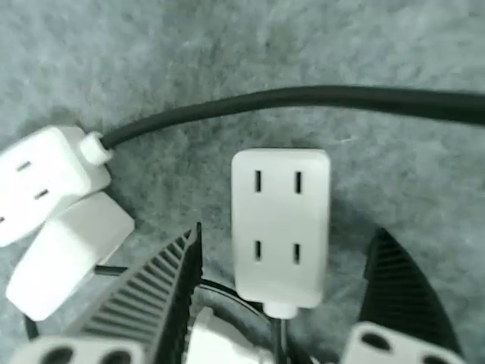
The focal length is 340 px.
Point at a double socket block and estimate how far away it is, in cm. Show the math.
Location: (280, 223)
Edges: (280, 149), (280, 318)
Size in pixels = 318 - 149 = 169 px
Actual size ≈ 5.7 cm
Distance = focal length · actual size / size in pixels = 340 · 5.7 / 169 = 11.5 cm
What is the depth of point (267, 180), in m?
0.105
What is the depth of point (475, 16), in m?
0.101
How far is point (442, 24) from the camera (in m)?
0.104
